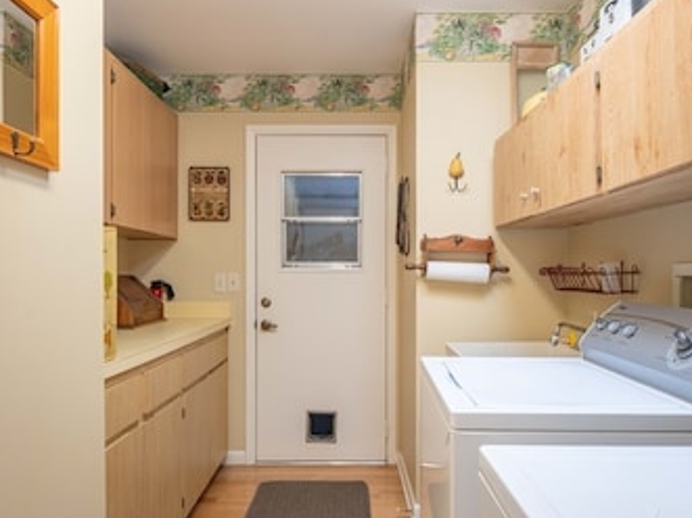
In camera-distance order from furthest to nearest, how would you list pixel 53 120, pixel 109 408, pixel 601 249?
pixel 601 249 > pixel 109 408 > pixel 53 120

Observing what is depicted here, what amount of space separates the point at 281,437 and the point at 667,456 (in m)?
2.62

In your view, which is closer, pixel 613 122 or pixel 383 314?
pixel 613 122

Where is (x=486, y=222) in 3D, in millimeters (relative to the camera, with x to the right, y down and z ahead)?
(666, -170, 2356)

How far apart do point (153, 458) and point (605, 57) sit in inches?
79.1

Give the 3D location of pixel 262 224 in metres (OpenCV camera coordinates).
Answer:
(-0.51, -0.21, 3.15)

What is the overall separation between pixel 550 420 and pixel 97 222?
3.83ft

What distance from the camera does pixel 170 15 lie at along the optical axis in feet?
7.86

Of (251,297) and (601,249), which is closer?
(601,249)

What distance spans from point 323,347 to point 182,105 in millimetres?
1739

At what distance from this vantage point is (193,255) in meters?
3.16

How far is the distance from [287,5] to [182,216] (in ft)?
4.75

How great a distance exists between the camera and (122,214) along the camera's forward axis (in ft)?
7.67

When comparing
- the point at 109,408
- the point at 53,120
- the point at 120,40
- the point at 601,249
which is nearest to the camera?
the point at 53,120

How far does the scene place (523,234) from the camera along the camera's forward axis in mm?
2359

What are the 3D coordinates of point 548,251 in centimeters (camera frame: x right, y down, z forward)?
(97, -3, 236)

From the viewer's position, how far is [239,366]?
3.15 m

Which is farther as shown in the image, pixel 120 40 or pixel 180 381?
pixel 120 40

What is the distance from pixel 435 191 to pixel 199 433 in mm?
1687

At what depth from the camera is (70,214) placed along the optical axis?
46.5 inches

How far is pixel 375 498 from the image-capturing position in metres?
2.63

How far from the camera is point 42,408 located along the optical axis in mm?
1076

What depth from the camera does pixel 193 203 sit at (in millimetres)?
3156
